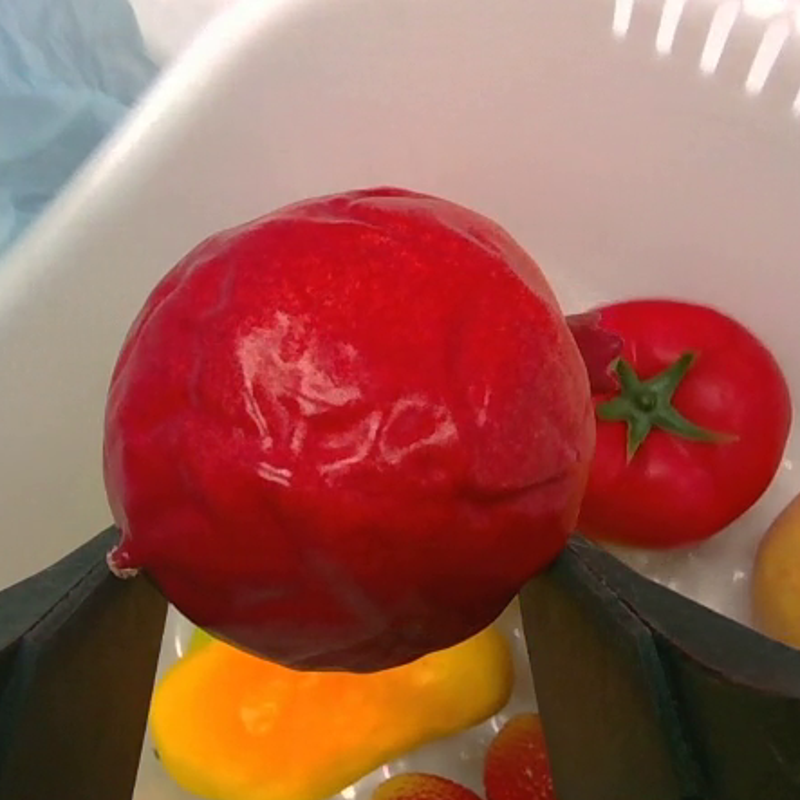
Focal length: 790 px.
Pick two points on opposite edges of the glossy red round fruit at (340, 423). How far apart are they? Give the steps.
Real size ~ 6.9 cm
Endpoints: (125, 343), (578, 513)
Apparent size = sqrt((578 - 125)**2 + (513 - 343)**2) = 484 px
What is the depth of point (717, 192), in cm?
21.4
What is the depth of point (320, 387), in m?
0.094
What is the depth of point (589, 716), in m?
0.103
